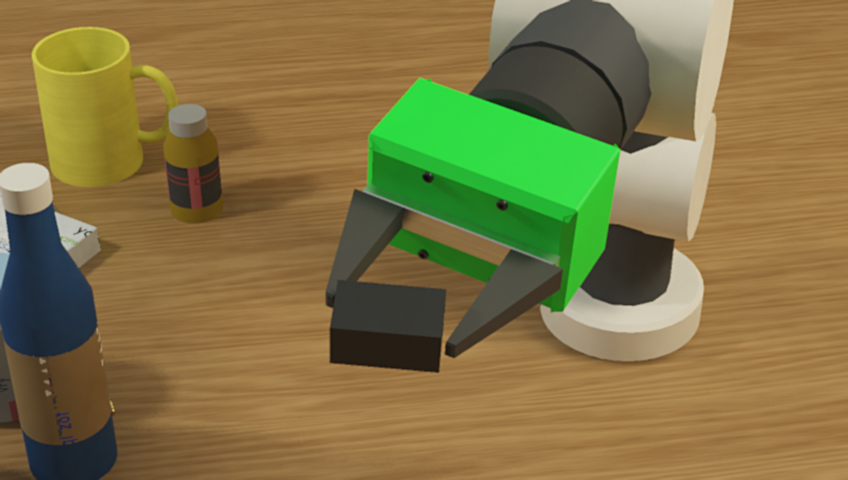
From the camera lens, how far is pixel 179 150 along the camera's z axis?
1.290 m

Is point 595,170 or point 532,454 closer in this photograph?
point 595,170

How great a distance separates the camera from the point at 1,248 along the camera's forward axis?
4.137ft

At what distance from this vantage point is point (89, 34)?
1372 millimetres

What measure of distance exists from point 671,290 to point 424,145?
563mm

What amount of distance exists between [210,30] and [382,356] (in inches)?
40.09

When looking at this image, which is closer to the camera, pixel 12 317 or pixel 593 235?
pixel 593 235

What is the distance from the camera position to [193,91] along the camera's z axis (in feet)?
4.918

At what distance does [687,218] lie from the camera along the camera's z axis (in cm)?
110.7

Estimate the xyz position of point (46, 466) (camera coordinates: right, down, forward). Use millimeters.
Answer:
(-251, 150, 1072)

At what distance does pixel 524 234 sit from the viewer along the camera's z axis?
66.1 centimetres

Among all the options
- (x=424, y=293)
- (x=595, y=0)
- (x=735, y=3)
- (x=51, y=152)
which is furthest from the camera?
(x=735, y=3)

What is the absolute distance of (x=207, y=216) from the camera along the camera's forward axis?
1.327 metres

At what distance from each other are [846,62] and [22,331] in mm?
875

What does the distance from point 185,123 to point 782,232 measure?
490 millimetres

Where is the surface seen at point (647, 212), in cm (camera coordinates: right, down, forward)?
(15.4, -1.9, 111.5)

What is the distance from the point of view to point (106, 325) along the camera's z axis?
1.221m
